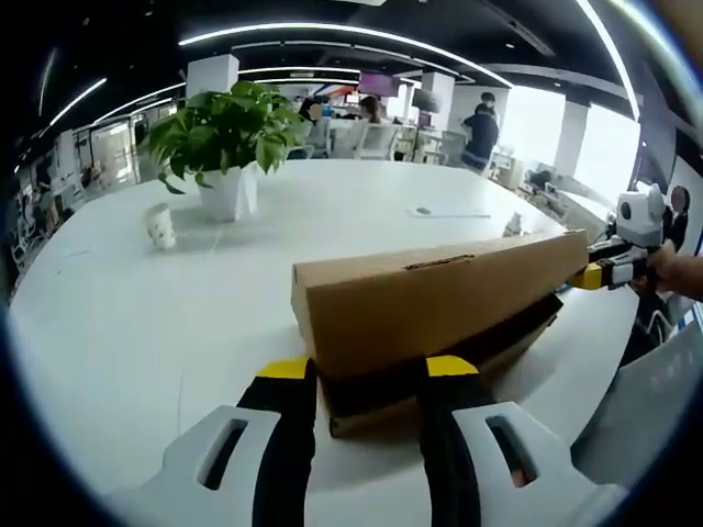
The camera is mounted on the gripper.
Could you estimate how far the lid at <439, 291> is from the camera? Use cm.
9 centimeters
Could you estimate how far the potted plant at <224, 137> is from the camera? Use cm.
34 centimeters
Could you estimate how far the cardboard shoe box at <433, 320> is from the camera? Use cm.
10 centimeters
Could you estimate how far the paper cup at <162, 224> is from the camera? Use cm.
33 centimeters
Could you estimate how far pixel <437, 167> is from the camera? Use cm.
113 centimeters
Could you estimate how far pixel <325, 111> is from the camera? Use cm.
486 centimeters
